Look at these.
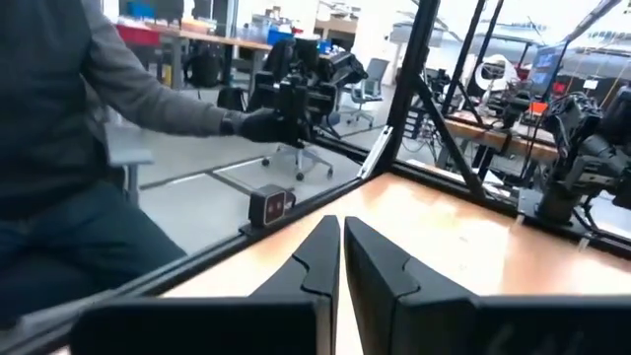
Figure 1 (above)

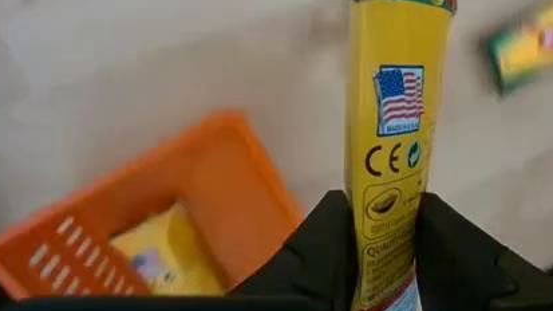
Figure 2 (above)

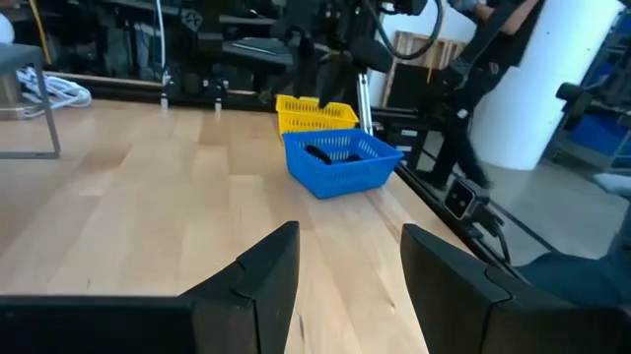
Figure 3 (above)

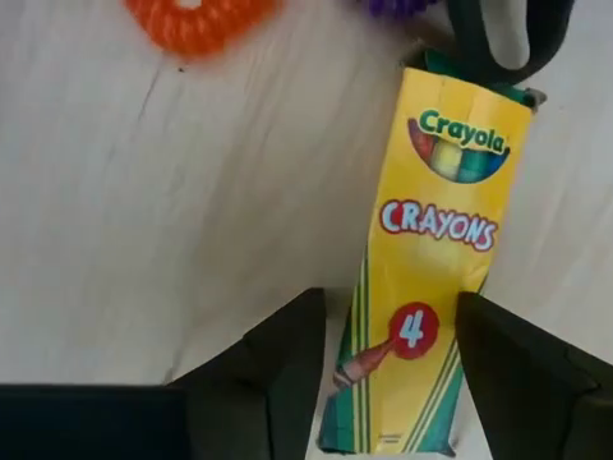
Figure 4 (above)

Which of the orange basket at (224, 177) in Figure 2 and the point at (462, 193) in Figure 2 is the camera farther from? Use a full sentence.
Between the orange basket at (224, 177) in Figure 2 and the point at (462, 193) in Figure 2, the greater distance from the camera belongs to the point at (462, 193) in Figure 2.
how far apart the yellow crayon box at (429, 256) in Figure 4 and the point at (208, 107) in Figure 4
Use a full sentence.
distance from the yellow crayon box at (429, 256) in Figure 4 to the point at (208, 107) in Figure 4 is roughly 6.5 cm
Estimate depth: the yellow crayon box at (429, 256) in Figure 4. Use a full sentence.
The picture puts the yellow crayon box at (429, 256) in Figure 4 at a depth of 9.8 cm.
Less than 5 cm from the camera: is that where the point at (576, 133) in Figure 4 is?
No.
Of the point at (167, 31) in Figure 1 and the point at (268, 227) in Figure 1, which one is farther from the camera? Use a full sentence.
Depth comparison of the point at (268, 227) in Figure 1 and the point at (167, 31) in Figure 1: the farther is the point at (167, 31) in Figure 1.
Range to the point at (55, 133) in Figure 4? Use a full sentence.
The depth of the point at (55, 133) in Figure 4 is 10.0 cm.
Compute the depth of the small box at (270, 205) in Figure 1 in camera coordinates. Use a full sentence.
The small box at (270, 205) in Figure 1 is at a depth of 42.8 cm.
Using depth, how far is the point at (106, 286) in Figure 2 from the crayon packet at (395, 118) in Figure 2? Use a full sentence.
As the crow flies, the point at (106, 286) in Figure 2 to the crayon packet at (395, 118) in Figure 2 is 19.7 cm.
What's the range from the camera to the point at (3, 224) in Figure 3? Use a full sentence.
The camera's distance to the point at (3, 224) in Figure 3 comes out to 29.6 cm.
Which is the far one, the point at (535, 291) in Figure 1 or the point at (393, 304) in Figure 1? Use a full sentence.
Of the pair the point at (535, 291) in Figure 1 and the point at (393, 304) in Figure 1, the one farther out is the point at (535, 291) in Figure 1.
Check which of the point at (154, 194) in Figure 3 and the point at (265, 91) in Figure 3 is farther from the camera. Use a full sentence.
When the point at (154, 194) in Figure 3 and the point at (265, 91) in Figure 3 are compared by camera distance, the farther is the point at (265, 91) in Figure 3.
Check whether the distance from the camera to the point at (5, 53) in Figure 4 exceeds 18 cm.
No.
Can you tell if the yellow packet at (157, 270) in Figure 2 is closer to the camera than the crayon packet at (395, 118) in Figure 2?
No.
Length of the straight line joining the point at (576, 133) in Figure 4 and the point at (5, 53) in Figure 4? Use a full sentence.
The actual distance between the point at (576, 133) in Figure 4 and the point at (5, 53) in Figure 4 is close to 15.4 cm.
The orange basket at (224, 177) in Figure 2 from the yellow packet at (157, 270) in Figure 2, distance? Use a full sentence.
A straight line from the orange basket at (224, 177) in Figure 2 to the yellow packet at (157, 270) in Figure 2 would be 6.0 cm long.
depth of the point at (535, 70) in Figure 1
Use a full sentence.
The picture puts the point at (535, 70) in Figure 1 at a depth of 286.2 cm.
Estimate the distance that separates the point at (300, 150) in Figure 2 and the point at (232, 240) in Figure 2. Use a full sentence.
The point at (300, 150) in Figure 2 and the point at (232, 240) in Figure 2 sit about 6.9 cm from each other.
